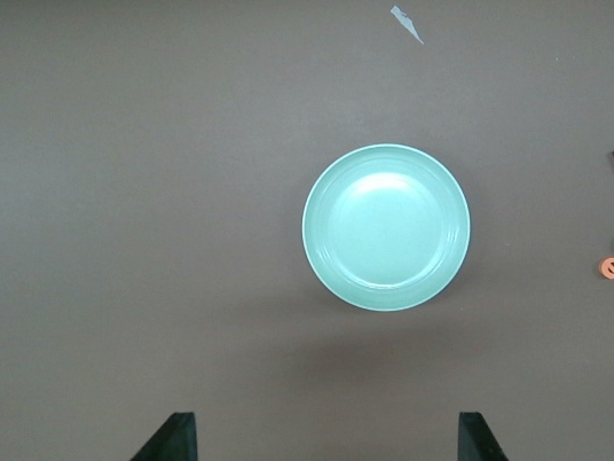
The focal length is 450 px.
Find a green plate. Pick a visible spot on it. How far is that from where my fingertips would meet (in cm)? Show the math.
Where the fingertips would meet: pixel (328, 421), depth ≈ 16.4 cm
Green plate: pixel (387, 217), depth ≈ 53.8 cm
Ahead = object depth - fingertip depth = 53.8 - 16.4 = 37.4 cm
Right of the fingertips ≈ 4.8 cm
Down from the fingertips ≈ -10.6 cm
Distance = sqrt(ahead^2 + right^2 + down^2) = sqrt(37.4^2 + 4.8^2 + (-10.6)^2) = 39.2 cm
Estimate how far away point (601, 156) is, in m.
0.53
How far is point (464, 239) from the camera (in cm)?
52.3
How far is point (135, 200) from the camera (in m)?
0.55
